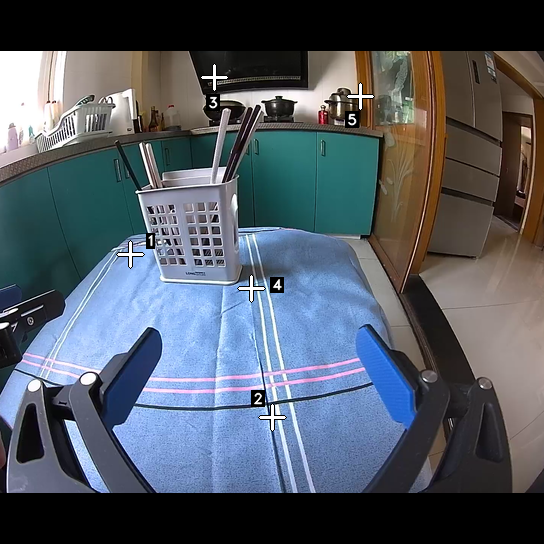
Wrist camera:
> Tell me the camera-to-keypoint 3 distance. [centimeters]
134.2
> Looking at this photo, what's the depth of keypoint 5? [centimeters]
139.1
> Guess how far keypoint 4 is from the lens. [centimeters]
34.5
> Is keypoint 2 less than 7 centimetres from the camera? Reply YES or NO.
NO.
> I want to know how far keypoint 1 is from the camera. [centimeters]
43.7
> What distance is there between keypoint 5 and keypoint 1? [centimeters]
197.8
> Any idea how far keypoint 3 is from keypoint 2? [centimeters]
209.5
